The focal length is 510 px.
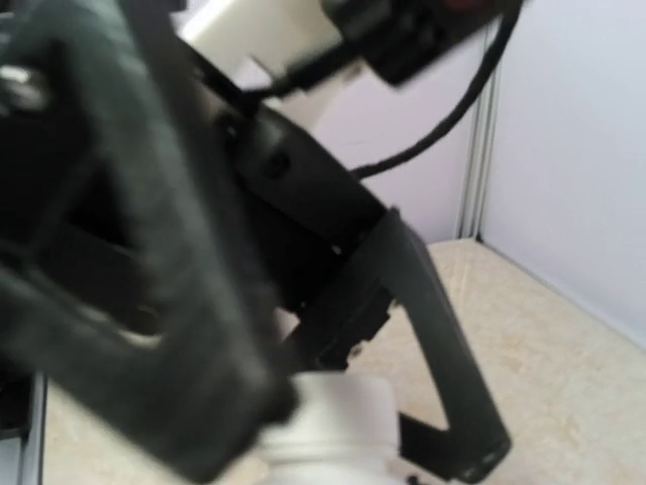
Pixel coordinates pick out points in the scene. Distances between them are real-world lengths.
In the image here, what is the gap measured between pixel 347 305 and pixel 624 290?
669 mm

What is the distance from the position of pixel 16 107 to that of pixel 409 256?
4.26 inches

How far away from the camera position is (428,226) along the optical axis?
956 mm

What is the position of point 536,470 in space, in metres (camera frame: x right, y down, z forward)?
(0.201, 0.209, 0.430)

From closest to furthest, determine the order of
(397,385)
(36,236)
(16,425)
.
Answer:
(36,236), (16,425), (397,385)

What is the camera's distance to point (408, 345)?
2.019 ft

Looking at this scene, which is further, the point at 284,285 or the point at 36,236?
the point at 284,285

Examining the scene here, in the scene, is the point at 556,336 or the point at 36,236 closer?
the point at 36,236

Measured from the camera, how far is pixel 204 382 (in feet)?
0.16

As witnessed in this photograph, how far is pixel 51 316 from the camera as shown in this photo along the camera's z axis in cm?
6.1

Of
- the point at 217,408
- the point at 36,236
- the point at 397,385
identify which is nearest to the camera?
the point at 217,408

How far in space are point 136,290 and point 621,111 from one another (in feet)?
2.36

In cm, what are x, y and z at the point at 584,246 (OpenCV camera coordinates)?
(40.5, 0.5, 72.8)

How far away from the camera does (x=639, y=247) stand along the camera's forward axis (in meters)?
0.64

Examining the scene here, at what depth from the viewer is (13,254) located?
0.264ft

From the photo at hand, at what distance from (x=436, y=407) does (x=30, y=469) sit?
395 millimetres

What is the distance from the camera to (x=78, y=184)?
0.270 feet

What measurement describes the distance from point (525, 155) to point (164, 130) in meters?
0.86

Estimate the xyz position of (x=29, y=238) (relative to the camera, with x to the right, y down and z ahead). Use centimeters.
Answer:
(-4.9, -0.1, 8.1)

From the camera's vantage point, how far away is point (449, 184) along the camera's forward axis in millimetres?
937

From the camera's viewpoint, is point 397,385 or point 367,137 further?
point 367,137

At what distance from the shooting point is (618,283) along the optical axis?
677mm

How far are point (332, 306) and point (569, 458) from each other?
1.350 feet
